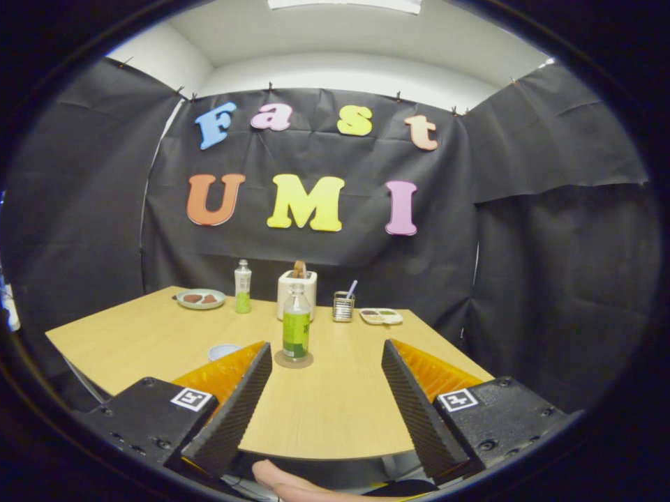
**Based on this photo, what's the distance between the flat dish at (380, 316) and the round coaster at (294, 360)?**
43.4 cm.

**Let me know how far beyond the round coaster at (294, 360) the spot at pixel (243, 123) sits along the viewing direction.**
51.6 cm.

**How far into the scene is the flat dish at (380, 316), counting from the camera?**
80.2 cm.

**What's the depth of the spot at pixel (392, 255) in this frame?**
104.2 cm.

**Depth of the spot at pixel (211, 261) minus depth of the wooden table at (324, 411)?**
69.1 cm.

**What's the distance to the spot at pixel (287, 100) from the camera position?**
99.7 cm.

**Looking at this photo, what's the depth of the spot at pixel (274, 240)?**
100.7 cm.

